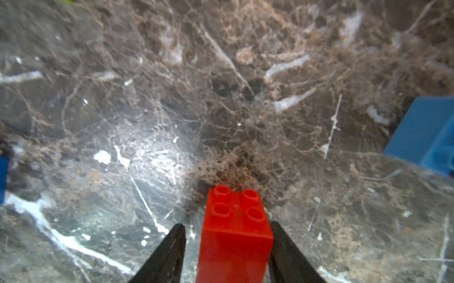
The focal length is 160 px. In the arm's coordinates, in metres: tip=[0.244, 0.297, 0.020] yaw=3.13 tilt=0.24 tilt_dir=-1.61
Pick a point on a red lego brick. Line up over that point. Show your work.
Red lego brick: pixel (236, 227)
Going straight down, the gripper lands at: (227, 231)
Gap right in the picture: about 0.004 m
Gap up in the picture: about 0.018 m
Picture right, in the arm's axes = (cos(yaw), sin(yaw)) = (cos(3.13), sin(3.13)) = (-1.000, 0.012)
Picture up, in the arm's axes = (-sin(yaw), cos(yaw)) = (-0.012, -1.000)
Move = gap right * picture right + gap up * picture up = 0.004 * (-1.000, 0.012) + 0.018 * (-0.012, -1.000) = (-0.004, -0.018) m
Target = tip + move = (0.244, 0.297) + (-0.004, -0.018) = (0.240, 0.279) m
Length of the move = sqrt((-0.004)^2 + (-0.018)^2) = 0.018 m
Already lined up (within 0.02 m)? 0.018 < 0.02, so yes
